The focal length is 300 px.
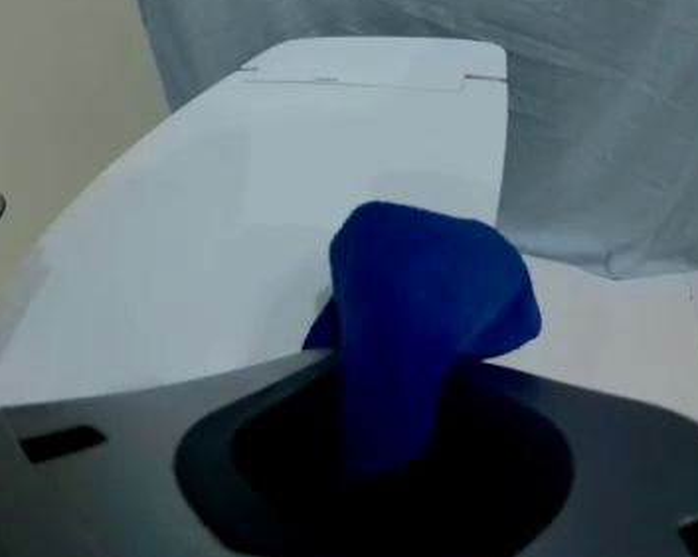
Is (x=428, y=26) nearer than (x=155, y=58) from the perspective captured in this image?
Yes

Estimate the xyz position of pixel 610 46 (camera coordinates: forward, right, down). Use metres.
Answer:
(0.275, 0.422, -0.350)

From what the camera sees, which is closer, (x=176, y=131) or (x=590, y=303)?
(x=176, y=131)

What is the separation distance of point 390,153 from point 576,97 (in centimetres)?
44.6

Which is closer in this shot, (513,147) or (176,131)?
(176,131)

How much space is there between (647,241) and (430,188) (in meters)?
0.696

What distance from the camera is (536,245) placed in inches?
24.88

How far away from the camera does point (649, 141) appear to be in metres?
0.352

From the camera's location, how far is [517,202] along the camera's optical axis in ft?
1.897

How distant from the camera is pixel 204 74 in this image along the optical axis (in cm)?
69.2

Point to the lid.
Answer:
(222, 206)

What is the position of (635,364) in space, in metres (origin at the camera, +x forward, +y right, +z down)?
(0.512, 0.626, 0.236)

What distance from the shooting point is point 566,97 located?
0.375 metres

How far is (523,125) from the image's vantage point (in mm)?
449

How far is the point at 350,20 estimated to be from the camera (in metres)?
0.435

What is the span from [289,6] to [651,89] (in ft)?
2.397

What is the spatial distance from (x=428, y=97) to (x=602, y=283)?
67.5 centimetres

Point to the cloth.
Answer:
(422, 285)

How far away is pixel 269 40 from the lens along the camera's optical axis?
0.535 m
